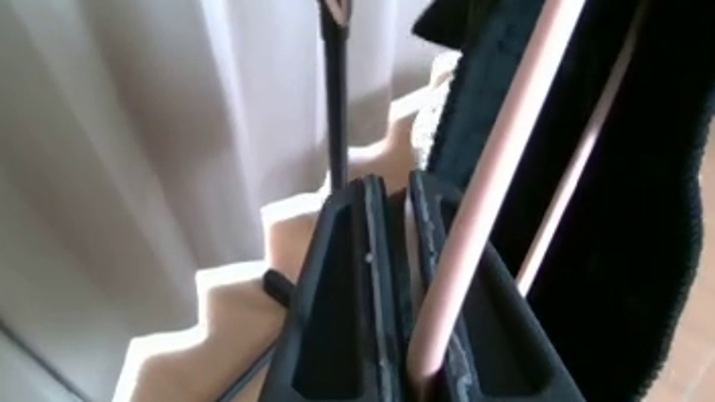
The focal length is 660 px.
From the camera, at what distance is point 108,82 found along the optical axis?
77.0 centimetres

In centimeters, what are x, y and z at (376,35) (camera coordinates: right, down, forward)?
(3.4, -29.4, 119.5)

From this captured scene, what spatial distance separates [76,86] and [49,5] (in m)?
0.108

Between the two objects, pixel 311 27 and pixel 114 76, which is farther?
pixel 311 27

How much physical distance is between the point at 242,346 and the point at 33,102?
0.654 metres

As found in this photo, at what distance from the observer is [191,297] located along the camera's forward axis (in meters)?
1.216

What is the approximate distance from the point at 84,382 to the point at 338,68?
2.386ft

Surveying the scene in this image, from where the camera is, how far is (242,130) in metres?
1.027

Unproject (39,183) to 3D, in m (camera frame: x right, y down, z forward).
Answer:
(-0.378, -0.020, 0.780)

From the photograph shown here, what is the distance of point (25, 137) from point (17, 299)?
0.803 feet

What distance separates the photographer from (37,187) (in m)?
0.782

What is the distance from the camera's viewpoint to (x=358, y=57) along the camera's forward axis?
118.9cm

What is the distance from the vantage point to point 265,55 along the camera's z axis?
97.1 centimetres

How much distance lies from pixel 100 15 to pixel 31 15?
0.079m

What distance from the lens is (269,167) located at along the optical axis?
1.164 meters

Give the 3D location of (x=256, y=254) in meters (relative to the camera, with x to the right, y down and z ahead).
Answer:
(-0.196, 0.107, 1.290)

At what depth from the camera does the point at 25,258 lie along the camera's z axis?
82.4cm

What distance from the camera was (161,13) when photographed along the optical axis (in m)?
0.766

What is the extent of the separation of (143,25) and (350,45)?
0.456m
